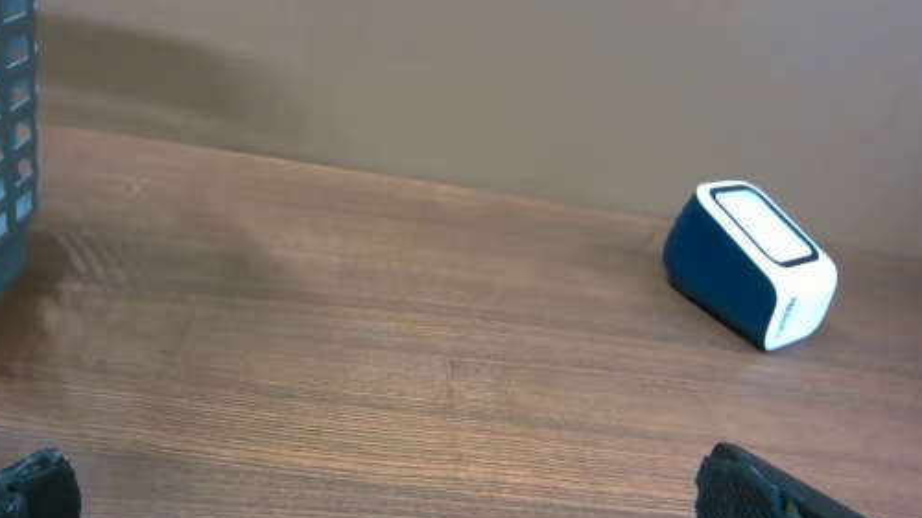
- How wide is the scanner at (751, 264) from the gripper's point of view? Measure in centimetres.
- 13 cm
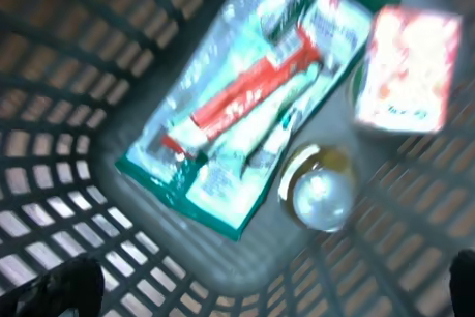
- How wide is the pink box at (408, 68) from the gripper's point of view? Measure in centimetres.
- 6 cm
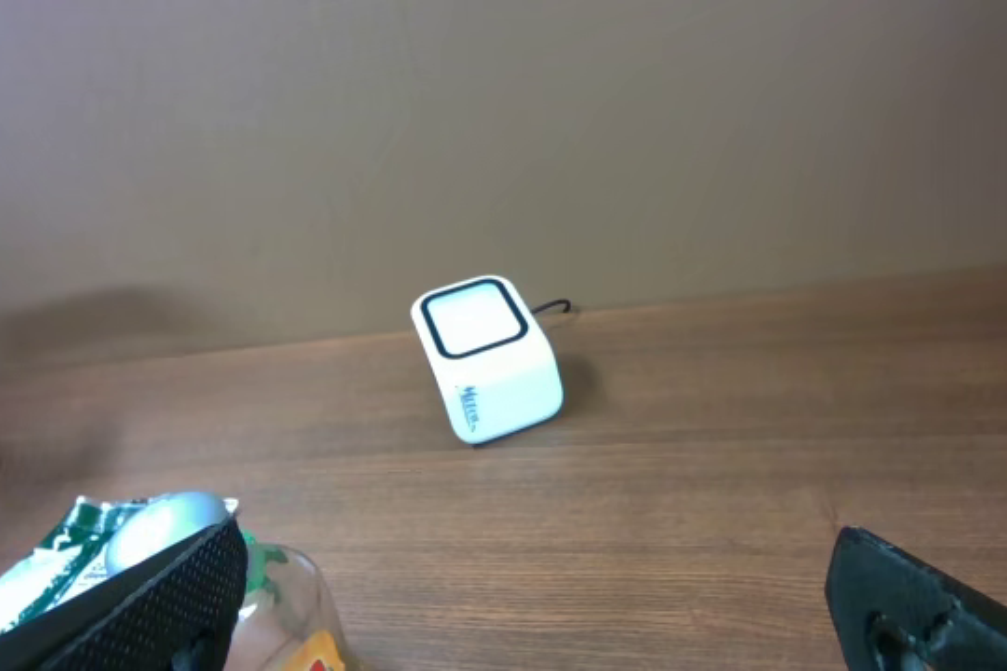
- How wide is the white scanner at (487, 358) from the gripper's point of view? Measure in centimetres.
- 9 cm
